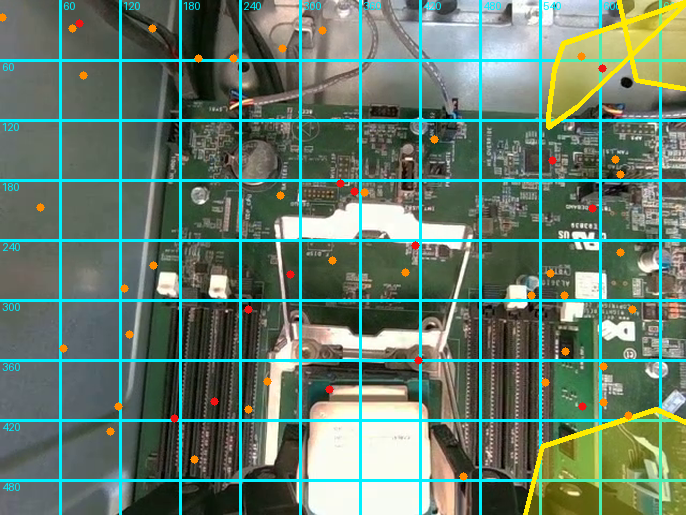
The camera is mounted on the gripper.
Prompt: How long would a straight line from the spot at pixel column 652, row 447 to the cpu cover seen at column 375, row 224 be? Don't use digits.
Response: thirteen centimetres

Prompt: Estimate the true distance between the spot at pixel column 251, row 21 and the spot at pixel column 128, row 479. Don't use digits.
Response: twenty-two centimetres

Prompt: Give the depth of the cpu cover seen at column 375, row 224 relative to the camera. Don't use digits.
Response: thirteen centimetres

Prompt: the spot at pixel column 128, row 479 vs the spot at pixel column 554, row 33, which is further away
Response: the spot at pixel column 554, row 33

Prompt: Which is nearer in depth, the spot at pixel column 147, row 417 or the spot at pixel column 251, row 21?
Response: the spot at pixel column 147, row 417

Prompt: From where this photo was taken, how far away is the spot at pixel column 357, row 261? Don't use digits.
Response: eighteen centimetres

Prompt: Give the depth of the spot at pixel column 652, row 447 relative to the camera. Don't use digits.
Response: fifteen centimetres

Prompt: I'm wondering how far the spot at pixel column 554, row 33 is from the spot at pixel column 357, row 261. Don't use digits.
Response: fifteen centimetres

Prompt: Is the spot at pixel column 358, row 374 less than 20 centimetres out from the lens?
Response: yes

